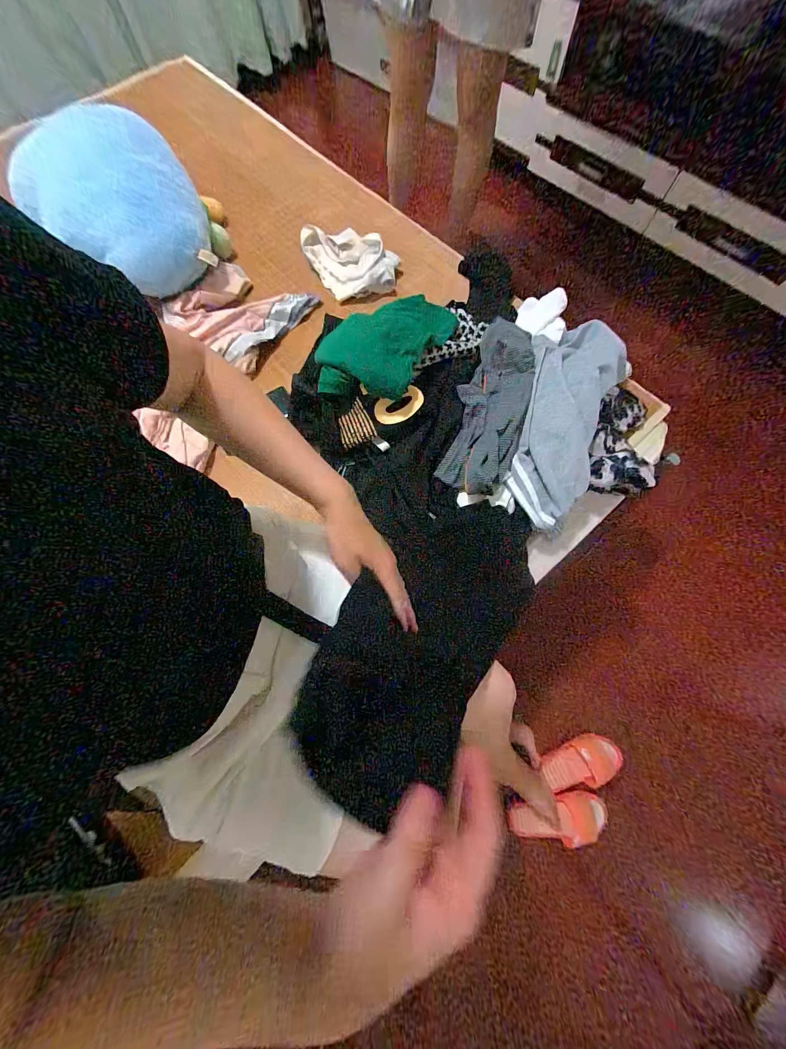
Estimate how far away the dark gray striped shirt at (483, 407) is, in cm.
58.5
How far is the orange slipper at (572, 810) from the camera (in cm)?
78.0
